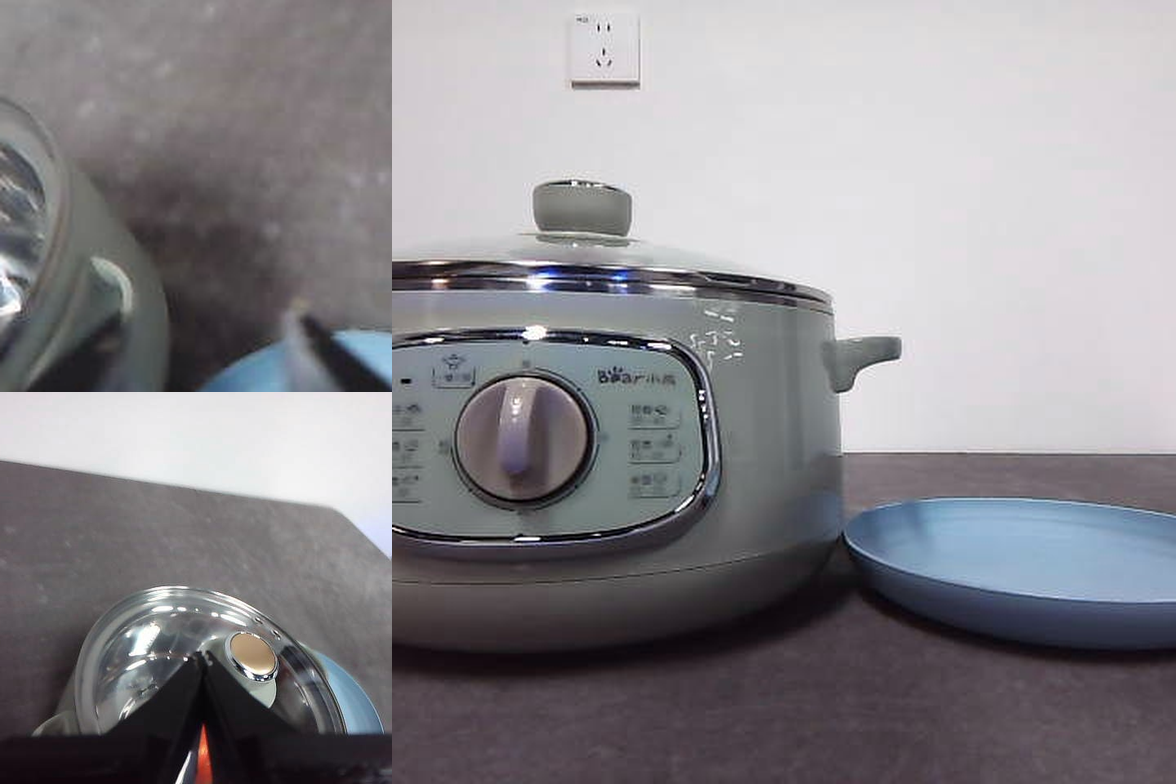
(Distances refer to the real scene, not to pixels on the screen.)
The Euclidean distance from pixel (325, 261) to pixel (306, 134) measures 4.0 inches.
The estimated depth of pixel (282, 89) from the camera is 22.3 inches.
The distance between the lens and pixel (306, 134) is 20.8 inches.
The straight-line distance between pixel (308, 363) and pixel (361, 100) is 17.2 inches.
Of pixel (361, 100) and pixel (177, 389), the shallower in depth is pixel (177, 389).
